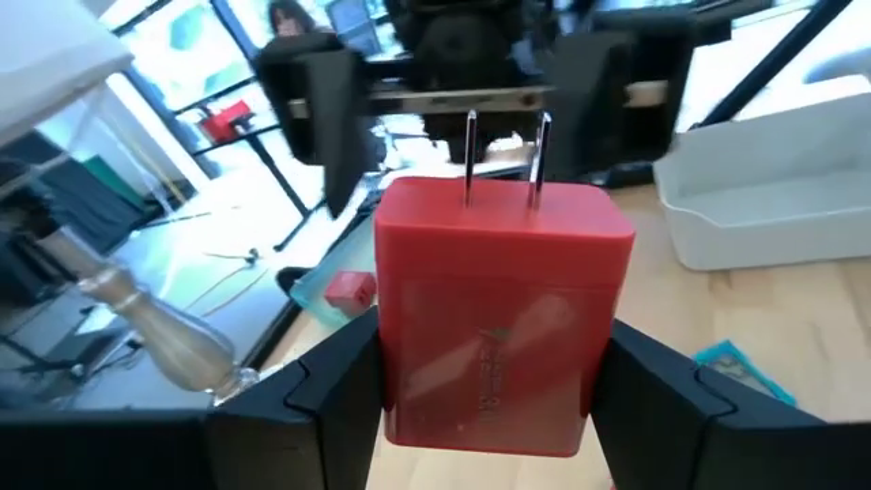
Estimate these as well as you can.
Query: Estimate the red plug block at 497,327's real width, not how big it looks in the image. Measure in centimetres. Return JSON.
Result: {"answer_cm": 4.3}
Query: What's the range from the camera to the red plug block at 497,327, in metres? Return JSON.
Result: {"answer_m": 0.082}
